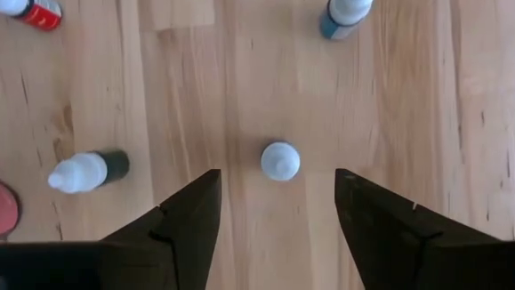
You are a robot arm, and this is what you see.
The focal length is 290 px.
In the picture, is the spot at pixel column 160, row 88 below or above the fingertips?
above
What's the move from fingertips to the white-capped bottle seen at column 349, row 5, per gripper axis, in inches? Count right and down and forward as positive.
[1.2, -2.5, 1.6]
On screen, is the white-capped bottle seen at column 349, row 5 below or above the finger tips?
above
